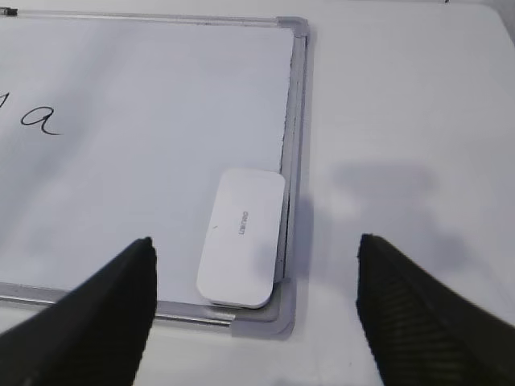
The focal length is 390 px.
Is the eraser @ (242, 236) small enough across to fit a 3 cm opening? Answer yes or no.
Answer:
no
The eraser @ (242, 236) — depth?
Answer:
About 13.1 in from the camera.
